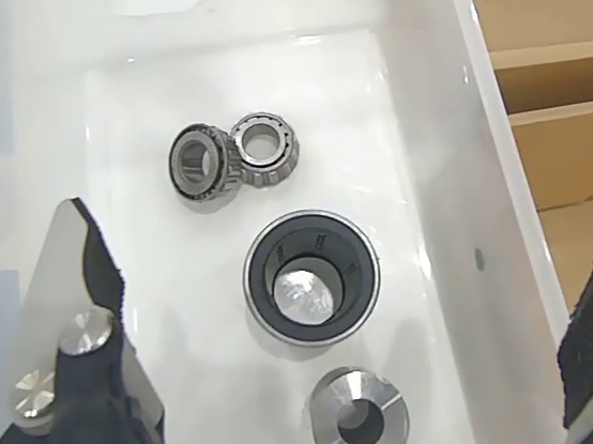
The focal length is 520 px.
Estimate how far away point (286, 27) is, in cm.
29.0
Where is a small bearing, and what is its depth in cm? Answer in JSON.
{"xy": [270, 150], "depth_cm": 26.7}
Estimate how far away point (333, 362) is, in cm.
24.6
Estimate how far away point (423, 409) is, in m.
0.243
